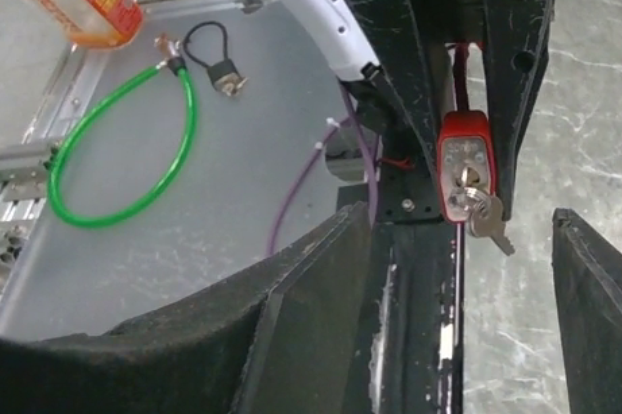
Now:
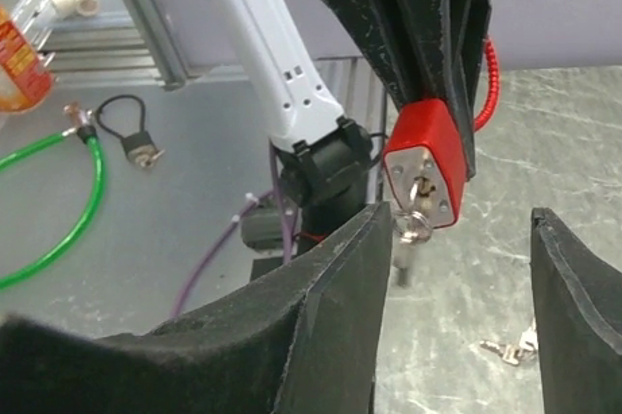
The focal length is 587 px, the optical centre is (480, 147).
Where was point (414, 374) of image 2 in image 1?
[503, 305]
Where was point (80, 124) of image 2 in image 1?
[169, 57]
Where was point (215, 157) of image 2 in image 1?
[296, 80]
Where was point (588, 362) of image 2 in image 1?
on the gripper
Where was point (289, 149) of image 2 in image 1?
[357, 76]
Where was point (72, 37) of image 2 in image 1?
out of view
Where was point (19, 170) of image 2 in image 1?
[124, 106]
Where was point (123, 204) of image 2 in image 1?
[215, 135]
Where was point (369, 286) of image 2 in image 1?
on the gripper
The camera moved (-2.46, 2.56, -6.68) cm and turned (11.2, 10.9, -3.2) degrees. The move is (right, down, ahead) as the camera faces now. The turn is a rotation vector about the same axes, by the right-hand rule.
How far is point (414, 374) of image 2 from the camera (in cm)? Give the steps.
Match in image 1: (503, 305)
Lens distortion: small
Corrected for the turn = (503, 305) rotated by (-11.2, -10.9, 3.2) degrees = (375, 438)
Disparity in y = 438 − 374 = 64 px
Pixels from centre = 438 − 147 = 291 px
Depth = (focal length × move down − pixels from centre × move ahead) ÷ disparity = (587 × 2.56 − 291 × (-6.68)) ÷ 64 = (1502.72 − (-1943.88)) ÷ 64 = 3446.6 ÷ 64 = 53.9 cm
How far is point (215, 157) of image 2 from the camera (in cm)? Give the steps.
Match in image 1: (296, 80)
Lens distortion: small
Corrected for the turn = (296, 80) rotated by (-11.2, -10.9, 3.2) degrees = (166, 180)
Disparity in x = 166 − 215 = -49 px
Pixels from centre = 166 − 480 = -314 px
Depth = (focal length × move right − pixels from centre × move ahead) ÷ disparity = (587 × (-2.46) − (-314) × (-6.68)) ÷ (-49) = (-1444.02 − 2097.52) ÷ (-49) = -3541.54 ÷ (-49) = 72.3 cm
